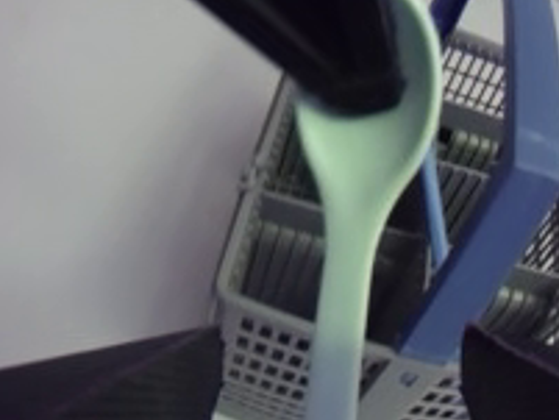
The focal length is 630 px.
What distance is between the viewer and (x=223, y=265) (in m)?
0.224

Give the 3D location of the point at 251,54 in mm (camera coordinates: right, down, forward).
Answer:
(-23, -124, 496)

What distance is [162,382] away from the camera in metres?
0.095

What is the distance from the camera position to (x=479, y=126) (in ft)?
1.077

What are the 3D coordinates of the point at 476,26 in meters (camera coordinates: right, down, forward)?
(0.197, -0.186, 0.598)

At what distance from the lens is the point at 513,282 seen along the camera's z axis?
26.5cm

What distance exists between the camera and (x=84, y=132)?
0.409 m

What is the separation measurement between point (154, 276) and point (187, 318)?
0.032m

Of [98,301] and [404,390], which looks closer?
[404,390]

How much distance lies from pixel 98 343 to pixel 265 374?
109mm

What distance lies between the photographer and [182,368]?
10.3cm

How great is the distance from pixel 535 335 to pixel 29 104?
13.82 inches

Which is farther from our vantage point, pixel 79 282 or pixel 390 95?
pixel 79 282

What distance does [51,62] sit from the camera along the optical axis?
44.5 cm

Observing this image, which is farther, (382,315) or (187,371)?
(382,315)

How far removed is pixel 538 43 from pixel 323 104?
10.7 centimetres

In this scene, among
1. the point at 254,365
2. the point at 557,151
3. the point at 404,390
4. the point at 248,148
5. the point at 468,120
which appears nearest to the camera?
the point at 557,151

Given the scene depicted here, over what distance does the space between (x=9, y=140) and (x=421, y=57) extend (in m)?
0.358

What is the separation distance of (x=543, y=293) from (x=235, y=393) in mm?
146

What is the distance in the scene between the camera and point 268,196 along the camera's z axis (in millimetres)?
258

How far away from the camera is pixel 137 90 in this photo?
1.456 feet

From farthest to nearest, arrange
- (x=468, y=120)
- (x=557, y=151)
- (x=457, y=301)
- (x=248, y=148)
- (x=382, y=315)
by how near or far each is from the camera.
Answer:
(x=248, y=148) > (x=468, y=120) > (x=382, y=315) > (x=457, y=301) > (x=557, y=151)

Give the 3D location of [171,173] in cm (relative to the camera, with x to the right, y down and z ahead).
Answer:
(-7.0, -2.3, 40.2)
